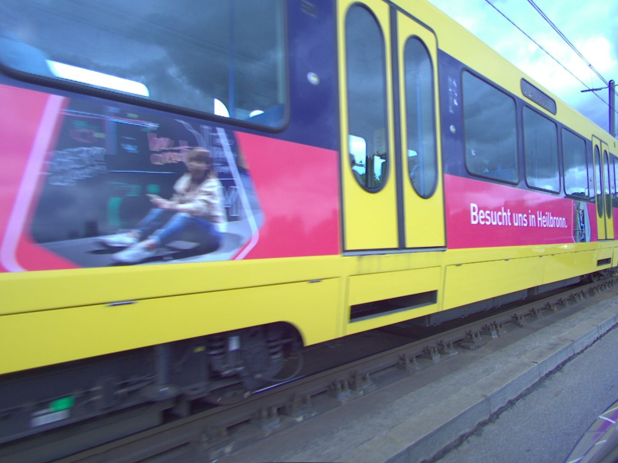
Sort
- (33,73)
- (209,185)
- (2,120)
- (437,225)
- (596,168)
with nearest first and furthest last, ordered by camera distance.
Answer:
1. (2,120)
2. (33,73)
3. (209,185)
4. (437,225)
5. (596,168)

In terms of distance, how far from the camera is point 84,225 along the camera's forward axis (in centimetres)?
164

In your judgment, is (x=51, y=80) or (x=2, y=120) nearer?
(x=2, y=120)

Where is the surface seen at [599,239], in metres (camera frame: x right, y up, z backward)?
(5.49, -0.14, -7.35)

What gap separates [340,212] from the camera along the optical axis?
274 centimetres

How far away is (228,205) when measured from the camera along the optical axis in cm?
220

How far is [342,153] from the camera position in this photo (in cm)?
271

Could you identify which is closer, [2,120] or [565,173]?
[2,120]

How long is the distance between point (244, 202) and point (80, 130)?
888 mm

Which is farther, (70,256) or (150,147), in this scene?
(150,147)

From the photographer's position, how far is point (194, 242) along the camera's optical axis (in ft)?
6.55

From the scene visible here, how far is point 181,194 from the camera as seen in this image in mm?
1964

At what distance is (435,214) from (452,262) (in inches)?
20.1

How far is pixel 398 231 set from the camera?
10.4 ft

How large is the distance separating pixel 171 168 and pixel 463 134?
3.09m

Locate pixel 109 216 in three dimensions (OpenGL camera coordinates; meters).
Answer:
(-0.90, 0.07, -1.71)

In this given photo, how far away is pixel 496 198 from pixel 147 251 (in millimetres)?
3978

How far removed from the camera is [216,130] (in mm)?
2081

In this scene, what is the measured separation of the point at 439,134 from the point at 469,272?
1.41 metres

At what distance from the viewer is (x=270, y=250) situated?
233 centimetres

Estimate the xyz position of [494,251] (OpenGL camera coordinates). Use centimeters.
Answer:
(211, -22, -438)

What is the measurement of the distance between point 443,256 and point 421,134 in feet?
3.79

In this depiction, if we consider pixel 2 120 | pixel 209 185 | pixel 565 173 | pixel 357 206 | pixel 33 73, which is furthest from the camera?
pixel 565 173
